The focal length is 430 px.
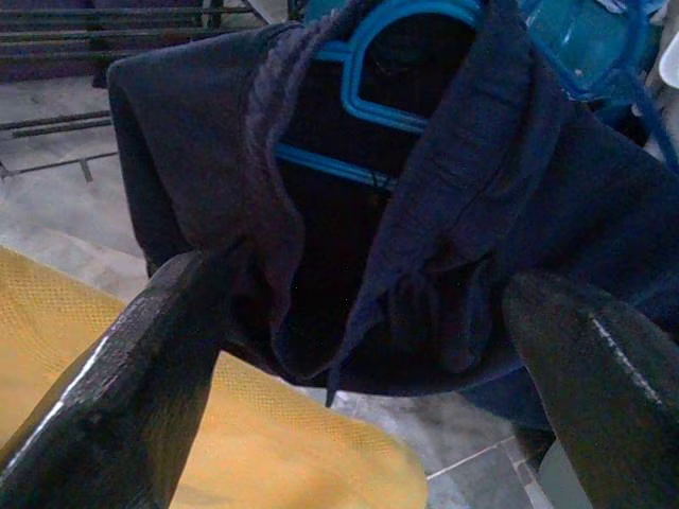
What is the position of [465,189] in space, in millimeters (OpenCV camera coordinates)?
(62, -32, 216)

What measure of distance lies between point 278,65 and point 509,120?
0.373 ft

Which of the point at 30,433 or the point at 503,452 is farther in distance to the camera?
the point at 503,452

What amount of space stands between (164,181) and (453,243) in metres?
0.19

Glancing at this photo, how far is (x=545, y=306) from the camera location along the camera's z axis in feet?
0.28

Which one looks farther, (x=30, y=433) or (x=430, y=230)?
(x=430, y=230)

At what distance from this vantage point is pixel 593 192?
0.21 metres

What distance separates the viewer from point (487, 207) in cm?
21.9

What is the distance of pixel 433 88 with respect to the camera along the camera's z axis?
0.22 metres

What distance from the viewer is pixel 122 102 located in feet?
0.85

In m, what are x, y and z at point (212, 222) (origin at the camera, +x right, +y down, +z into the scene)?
(-0.086, -0.020, 0.284)

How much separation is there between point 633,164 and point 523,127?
5.9cm

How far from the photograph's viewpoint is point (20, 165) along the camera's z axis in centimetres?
109.3

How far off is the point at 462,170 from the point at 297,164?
0.318ft

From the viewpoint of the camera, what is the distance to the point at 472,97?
194 mm

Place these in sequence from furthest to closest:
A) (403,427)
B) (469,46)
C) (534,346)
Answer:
(403,427) → (469,46) → (534,346)

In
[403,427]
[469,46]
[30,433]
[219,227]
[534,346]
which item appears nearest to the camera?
[30,433]

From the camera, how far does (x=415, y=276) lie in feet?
0.87

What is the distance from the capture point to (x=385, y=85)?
223 mm

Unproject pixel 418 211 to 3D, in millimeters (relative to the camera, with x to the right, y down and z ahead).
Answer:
(40, -22, 227)

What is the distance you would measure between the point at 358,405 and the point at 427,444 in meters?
0.15

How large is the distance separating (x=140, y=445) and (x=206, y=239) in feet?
0.81

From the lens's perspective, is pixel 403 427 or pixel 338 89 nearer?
pixel 338 89
